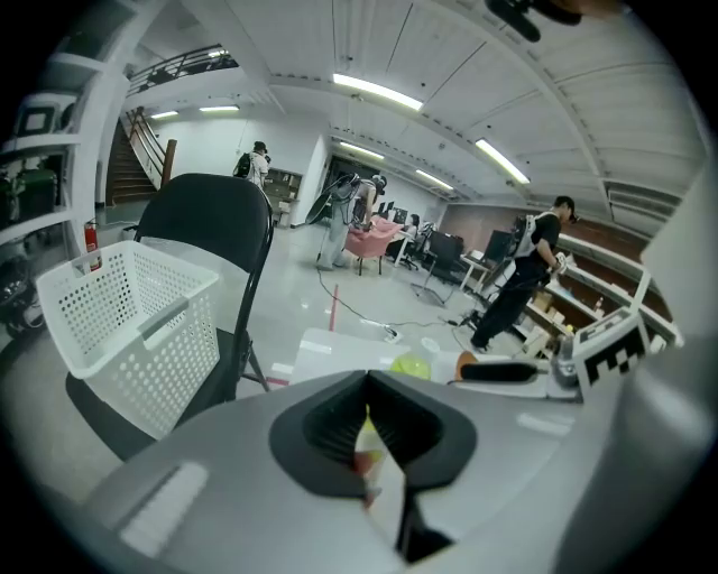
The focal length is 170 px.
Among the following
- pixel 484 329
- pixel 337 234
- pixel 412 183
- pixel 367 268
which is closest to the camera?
pixel 484 329

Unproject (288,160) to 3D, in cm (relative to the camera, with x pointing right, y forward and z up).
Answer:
(-171.6, 312.5, 286.9)

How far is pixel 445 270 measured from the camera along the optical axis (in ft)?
8.026

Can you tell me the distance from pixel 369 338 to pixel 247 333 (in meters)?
0.979

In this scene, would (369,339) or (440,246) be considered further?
(440,246)

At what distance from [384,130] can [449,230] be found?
3.806 meters

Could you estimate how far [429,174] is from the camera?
13.661 feet

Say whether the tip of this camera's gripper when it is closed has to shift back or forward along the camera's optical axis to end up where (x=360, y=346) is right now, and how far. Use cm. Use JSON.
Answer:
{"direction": "forward", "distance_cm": 36.9}

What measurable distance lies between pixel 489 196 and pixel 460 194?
0.927 meters

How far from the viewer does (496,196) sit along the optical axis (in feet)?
12.271

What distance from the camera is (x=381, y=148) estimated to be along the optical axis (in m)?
3.830

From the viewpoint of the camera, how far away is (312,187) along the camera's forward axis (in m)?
4.109

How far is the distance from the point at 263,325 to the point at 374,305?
40.62 inches

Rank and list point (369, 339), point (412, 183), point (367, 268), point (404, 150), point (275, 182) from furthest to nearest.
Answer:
point (412, 183) → point (404, 150) → point (275, 182) → point (367, 268) → point (369, 339)

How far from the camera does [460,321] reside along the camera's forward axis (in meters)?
2.043

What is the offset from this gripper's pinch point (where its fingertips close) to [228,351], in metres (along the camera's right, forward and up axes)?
(-0.338, 0.220, -0.104)

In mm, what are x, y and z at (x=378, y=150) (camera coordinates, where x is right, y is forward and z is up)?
(381, 3853, 3704)

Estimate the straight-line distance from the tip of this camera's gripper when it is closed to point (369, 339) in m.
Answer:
1.136

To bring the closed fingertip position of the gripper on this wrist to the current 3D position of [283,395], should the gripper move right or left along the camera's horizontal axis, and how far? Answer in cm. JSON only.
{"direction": "left", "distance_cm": 5.0}

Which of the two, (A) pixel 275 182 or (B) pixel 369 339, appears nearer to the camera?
(B) pixel 369 339

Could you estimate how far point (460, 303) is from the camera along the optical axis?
277.4 cm

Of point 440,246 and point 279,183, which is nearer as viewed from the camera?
point 440,246

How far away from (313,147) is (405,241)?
3.017 m

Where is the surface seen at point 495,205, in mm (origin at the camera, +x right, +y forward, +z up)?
(3658, 3770, 2281)

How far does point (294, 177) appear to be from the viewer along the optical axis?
327.4cm

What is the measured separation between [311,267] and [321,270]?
0.141 meters

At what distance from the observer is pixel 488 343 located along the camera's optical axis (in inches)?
67.80
